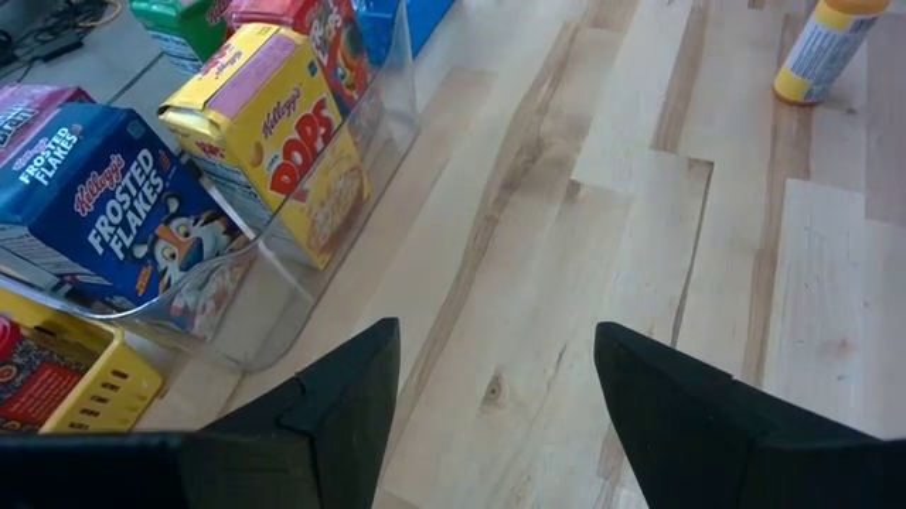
> Work out how much the end effector should move sideways and vertically to point at the yellow-capped bottle.
A) 0.231m right / 0.082m up B) 0.231m left / 0.082m down C) 0.231m right / 0.082m down D) 0.231m left / 0.082m up
A)
> remaining gripper advance to the yellow-capped bottle?
A) 0.104m B) 0.226m C) 0.022m D) 0.047m
B)
